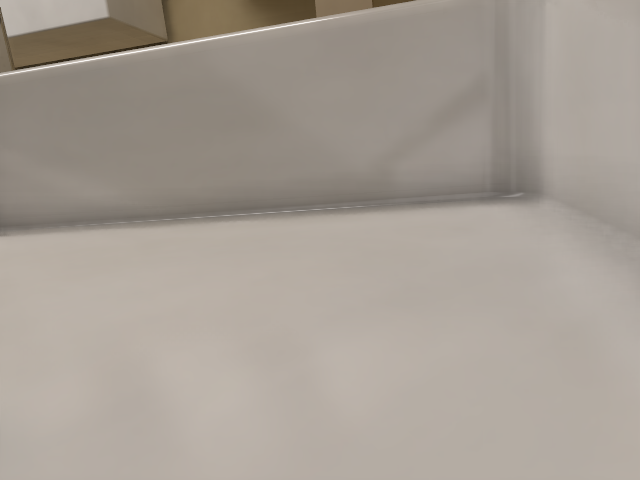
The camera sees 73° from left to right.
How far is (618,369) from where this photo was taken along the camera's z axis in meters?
0.10

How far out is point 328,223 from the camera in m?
0.32

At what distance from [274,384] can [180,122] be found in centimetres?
35.0

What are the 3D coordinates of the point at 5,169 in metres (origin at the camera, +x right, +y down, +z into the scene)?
(-0.334, -0.075, 0.456)

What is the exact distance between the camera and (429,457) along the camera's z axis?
0.08 metres

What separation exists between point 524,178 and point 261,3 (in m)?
1.85

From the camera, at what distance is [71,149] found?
0.43 metres

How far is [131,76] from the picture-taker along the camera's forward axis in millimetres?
402

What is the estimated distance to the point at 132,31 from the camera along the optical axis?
1.76m

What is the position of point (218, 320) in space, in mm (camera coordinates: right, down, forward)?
(-36, 29, 153)

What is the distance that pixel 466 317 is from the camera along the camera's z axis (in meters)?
0.13

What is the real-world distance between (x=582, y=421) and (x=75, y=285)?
22.2 cm

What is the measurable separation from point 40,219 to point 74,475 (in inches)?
18.13

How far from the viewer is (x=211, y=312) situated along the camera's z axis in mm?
161

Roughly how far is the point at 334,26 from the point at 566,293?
0.963ft

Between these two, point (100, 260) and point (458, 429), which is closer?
point (458, 429)

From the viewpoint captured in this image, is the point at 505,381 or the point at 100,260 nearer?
the point at 505,381

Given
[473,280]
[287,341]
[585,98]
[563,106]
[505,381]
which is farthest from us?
[563,106]

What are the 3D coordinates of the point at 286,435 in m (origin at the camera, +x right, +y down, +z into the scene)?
(-0.007, 0.040, 0.087)

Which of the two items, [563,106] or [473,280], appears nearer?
[473,280]

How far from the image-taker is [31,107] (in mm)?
432

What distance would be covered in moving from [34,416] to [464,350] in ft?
0.36

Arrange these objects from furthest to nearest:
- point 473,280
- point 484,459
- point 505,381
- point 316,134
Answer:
1. point 316,134
2. point 473,280
3. point 505,381
4. point 484,459
